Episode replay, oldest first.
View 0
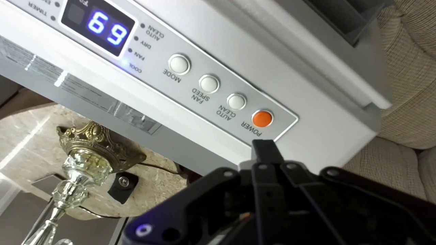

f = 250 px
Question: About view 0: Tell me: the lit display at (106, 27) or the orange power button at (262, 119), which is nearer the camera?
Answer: the lit display

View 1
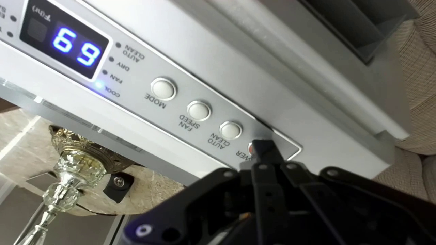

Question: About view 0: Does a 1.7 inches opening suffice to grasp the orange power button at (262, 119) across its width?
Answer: yes

